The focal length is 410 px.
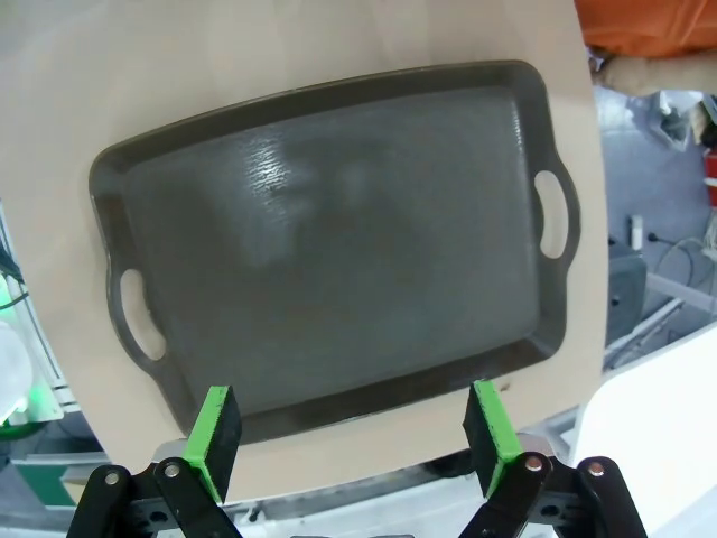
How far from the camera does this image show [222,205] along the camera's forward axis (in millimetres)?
315

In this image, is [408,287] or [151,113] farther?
[408,287]

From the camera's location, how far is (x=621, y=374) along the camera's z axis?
0.473 meters

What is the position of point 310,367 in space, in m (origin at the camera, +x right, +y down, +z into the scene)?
(-0.045, 0.082, 0.371)

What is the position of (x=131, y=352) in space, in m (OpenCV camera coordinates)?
(-0.190, 0.062, 0.299)

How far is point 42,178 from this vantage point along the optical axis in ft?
0.919

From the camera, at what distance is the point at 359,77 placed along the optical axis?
0.914 feet

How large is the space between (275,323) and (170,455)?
259mm

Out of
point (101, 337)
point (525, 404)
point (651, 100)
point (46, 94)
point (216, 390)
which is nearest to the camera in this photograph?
point (216, 390)

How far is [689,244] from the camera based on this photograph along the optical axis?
151.9 cm

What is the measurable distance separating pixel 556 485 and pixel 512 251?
1.014 ft

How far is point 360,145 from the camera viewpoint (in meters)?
0.318

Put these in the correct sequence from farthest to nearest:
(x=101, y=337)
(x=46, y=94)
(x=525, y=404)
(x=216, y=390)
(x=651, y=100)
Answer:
1. (x=651, y=100)
2. (x=525, y=404)
3. (x=101, y=337)
4. (x=46, y=94)
5. (x=216, y=390)

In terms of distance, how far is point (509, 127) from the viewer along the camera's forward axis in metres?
0.331

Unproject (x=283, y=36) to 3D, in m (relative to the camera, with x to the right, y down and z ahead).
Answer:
(-0.061, -0.195, 0.284)

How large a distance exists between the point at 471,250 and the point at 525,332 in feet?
0.383

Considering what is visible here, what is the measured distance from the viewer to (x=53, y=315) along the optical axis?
317 mm

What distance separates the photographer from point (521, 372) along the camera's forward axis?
41.5cm

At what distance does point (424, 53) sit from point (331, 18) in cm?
8.3

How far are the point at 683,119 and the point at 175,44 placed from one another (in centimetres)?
181.9

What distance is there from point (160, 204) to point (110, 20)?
0.581ft

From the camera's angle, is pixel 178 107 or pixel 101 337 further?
pixel 101 337

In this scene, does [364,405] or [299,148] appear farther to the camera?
[364,405]
